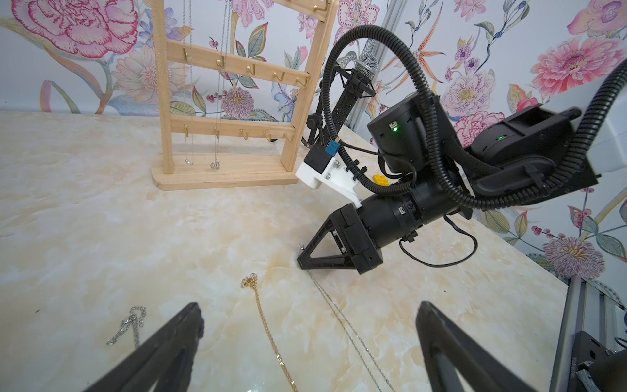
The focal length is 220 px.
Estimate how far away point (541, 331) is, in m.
0.327
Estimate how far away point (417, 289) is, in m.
0.323
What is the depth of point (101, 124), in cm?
40.6
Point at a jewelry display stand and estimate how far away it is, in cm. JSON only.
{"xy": [245, 169], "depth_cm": 40.7}
